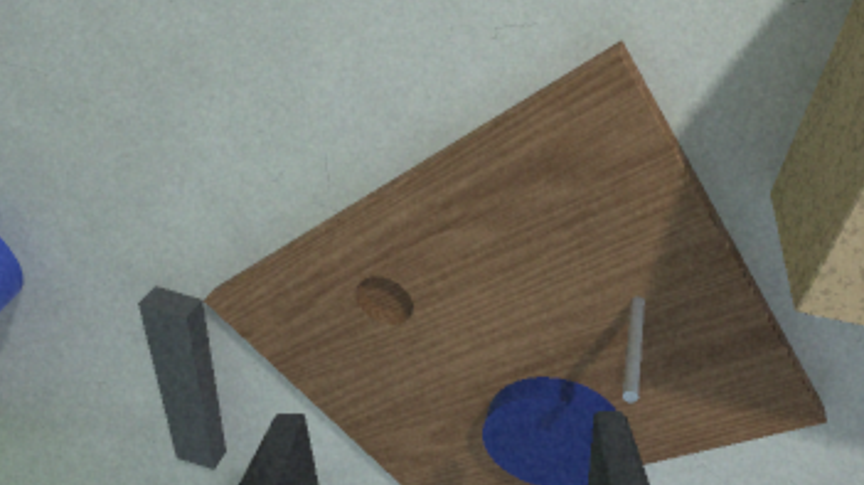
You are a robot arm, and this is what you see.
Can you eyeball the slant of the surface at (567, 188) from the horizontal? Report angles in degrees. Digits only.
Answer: 0
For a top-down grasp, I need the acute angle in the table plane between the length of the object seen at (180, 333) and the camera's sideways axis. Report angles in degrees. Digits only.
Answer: 83
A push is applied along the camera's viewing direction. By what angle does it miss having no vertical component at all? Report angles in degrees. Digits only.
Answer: 52
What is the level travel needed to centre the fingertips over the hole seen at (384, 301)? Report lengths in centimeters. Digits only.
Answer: 4.9
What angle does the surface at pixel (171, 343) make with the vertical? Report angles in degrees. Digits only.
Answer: 90
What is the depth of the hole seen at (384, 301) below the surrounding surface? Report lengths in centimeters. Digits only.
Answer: 0.7
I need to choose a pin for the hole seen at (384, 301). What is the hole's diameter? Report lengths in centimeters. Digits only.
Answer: 2.1
